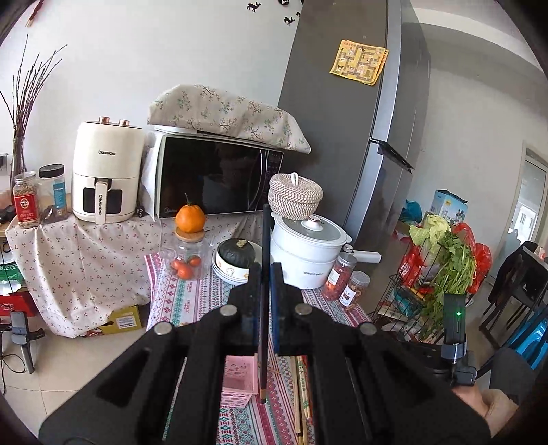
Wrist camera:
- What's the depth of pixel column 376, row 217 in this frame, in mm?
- That's 865 millimetres.
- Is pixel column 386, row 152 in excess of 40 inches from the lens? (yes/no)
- No
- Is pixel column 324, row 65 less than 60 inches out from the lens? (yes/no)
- Yes
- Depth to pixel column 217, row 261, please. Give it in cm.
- Roughly 57.0 centimetres from the viewpoint.
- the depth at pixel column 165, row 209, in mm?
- The depth is 568 millimetres.
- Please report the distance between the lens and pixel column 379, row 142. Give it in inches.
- 26.1 inches, roughly.
